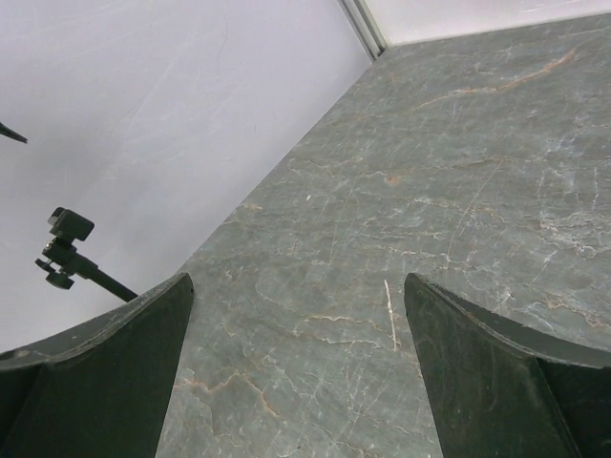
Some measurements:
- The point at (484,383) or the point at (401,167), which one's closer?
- The nearer one is the point at (484,383).
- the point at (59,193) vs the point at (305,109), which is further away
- The farther one is the point at (305,109).
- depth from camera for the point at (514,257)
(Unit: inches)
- About 11.0 inches from the camera.
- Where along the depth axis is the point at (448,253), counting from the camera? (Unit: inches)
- It's about 12.4 inches away.
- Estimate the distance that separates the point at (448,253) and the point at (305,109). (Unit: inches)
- My estimate is 18.8 inches.
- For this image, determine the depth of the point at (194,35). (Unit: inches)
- 22.8 inches, roughly.
